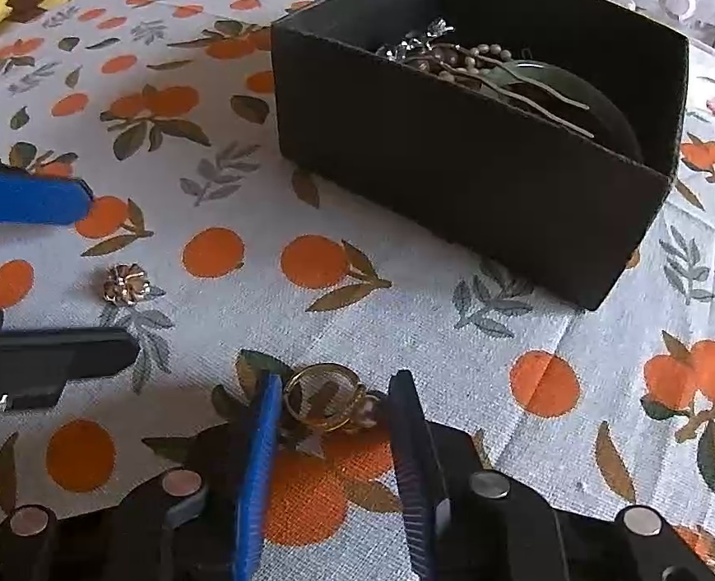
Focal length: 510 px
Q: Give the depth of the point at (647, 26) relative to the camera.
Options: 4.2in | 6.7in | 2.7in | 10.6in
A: 6.7in
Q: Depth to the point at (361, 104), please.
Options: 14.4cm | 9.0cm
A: 14.4cm
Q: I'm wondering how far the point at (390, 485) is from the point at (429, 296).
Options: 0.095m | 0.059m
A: 0.059m
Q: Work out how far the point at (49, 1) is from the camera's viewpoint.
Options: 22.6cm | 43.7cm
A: 43.7cm
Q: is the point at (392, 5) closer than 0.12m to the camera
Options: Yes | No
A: No
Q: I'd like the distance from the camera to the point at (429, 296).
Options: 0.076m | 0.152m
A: 0.152m
